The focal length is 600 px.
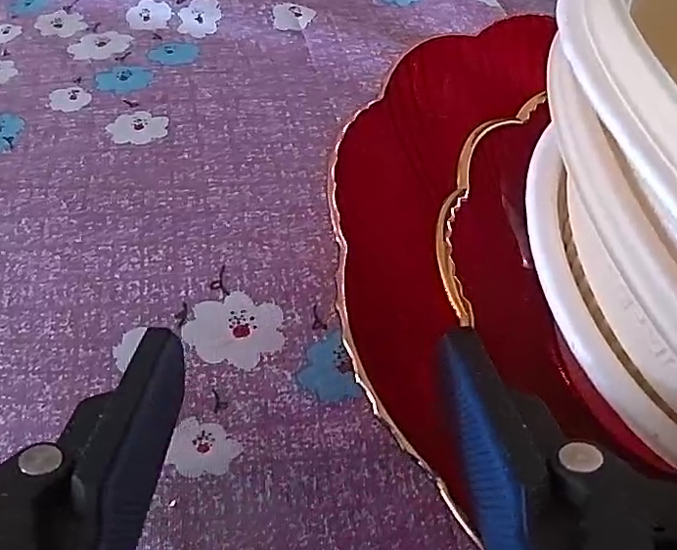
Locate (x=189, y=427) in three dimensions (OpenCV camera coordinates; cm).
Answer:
(-3.6, 3.8, 14.2)

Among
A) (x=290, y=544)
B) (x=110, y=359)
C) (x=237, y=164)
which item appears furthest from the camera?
(x=237, y=164)

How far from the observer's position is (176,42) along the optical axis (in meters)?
0.229

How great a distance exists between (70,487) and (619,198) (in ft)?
0.304

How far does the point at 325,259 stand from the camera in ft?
0.576

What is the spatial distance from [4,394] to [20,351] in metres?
0.013

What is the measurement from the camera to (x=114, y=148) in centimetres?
19.2

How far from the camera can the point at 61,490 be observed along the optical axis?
7.3 cm

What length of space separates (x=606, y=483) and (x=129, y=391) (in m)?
0.073

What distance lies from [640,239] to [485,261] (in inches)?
2.41

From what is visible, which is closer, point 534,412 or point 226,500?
point 534,412

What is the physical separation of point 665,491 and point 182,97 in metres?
0.198

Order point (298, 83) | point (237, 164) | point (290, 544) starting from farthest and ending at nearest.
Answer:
point (298, 83)
point (237, 164)
point (290, 544)

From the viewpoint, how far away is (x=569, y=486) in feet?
0.244

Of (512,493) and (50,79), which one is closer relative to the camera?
(512,493)

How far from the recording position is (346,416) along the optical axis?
14.9 cm

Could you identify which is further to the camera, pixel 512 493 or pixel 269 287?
pixel 269 287

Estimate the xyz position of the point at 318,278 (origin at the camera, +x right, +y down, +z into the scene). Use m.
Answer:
(-0.006, 0.001, 0.171)

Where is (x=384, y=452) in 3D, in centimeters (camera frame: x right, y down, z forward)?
(1.2, 4.4, 14.4)

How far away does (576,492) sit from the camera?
73mm

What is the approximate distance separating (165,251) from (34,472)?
0.344ft

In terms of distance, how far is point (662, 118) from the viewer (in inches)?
3.16

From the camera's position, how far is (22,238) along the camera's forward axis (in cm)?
16.6
